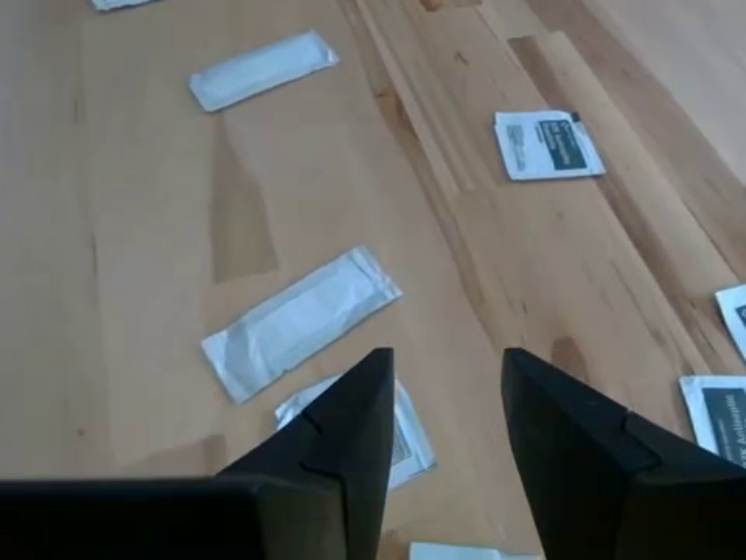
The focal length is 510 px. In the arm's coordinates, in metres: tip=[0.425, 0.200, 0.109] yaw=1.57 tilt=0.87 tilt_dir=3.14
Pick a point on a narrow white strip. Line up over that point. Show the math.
Narrow white strip: at (302, 324)
Going straight down, the gripper lands at: (430, 457)
Gap right in the image: about -0.057 m
Gap up in the image: about 0.057 m
Image right, in the arm's axes = (cos(yaw), sin(yaw)) = (cos(1.57), sin(1.57)) = (0.001, 1.000)
Image up, in the arm's axes = (-sin(yaw), cos(yaw)) = (-1.000, 0.001)
Move = gap right * image right + gap up * image up = -0.057 * (0.001, 1.000) + 0.057 * (-1.000, 0.001) = (-0.057, -0.057) m
Goal = tip + move = (0.425, 0.200) + (-0.057, -0.057) = (0.368, 0.143) m
Distance to move = sqrt((-0.057)^2 + (-0.057)^2) = 0.081 m
Already lined up (within 0.02 m)? 0.081 >= 0.02, so no
